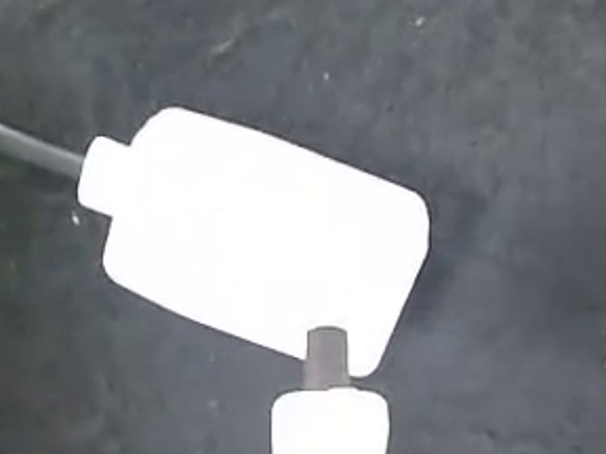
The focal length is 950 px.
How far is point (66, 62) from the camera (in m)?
0.16
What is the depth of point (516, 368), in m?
0.18
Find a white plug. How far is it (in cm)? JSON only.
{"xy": [243, 230], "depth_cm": 14.8}
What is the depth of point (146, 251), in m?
0.15
